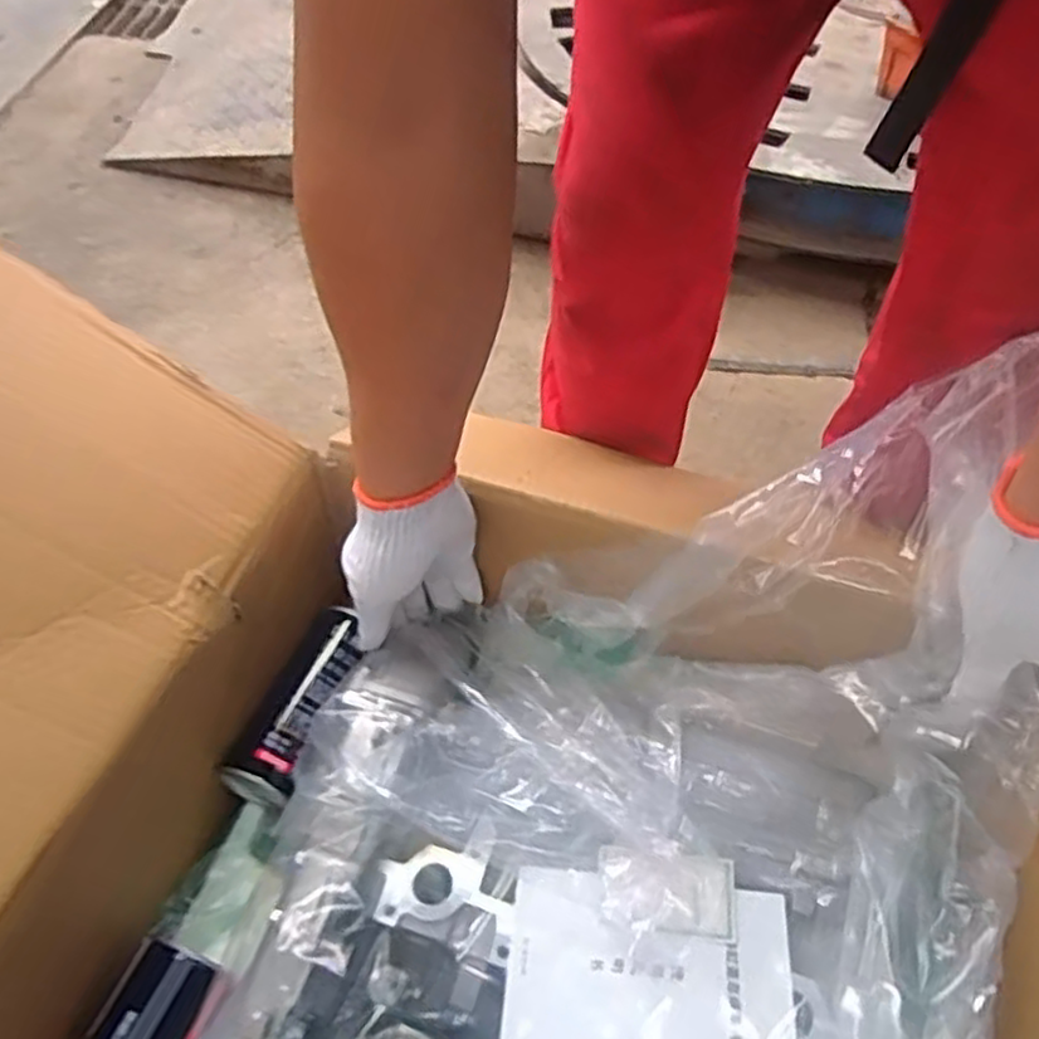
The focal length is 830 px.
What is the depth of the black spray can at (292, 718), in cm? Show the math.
Opposite edges: (344, 607), (247, 799)
True size ≈ 16.2 cm
Size in pixels = √((344 − 247)² + (799 − 607)²) = 215 px
Distance from the camera = focal length × true size ÷ size in pixels = 830 × 16.2 ÷ 215 = 62.5 cm
